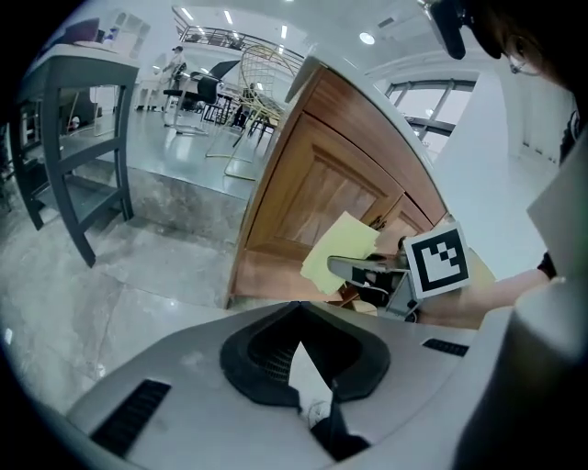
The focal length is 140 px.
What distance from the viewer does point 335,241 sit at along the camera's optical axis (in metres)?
0.218

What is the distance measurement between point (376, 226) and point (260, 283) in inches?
18.15

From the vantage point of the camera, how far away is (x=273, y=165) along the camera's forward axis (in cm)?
19.7

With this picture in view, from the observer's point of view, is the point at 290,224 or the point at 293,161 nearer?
the point at 293,161

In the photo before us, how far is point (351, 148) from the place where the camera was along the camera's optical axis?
195 millimetres

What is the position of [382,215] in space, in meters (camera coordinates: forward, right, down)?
(0.299, 0.203, -0.046)

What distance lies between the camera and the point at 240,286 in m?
0.480

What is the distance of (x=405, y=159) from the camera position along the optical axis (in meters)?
0.212

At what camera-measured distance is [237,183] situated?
2.328 feet

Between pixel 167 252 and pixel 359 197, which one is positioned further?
pixel 167 252

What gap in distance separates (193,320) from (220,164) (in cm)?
89.7

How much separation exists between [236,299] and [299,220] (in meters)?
0.497

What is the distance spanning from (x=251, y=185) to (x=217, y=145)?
851 millimetres

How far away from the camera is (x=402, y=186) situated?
0.833 ft

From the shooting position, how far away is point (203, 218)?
631 millimetres

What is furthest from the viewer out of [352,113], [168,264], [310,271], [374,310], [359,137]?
[374,310]

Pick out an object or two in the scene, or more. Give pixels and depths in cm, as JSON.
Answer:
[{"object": "cloth", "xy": [340, 252], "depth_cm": 21.7}]

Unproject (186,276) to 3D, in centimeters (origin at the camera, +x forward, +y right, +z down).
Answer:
(50.4, -49.1, 18.7)
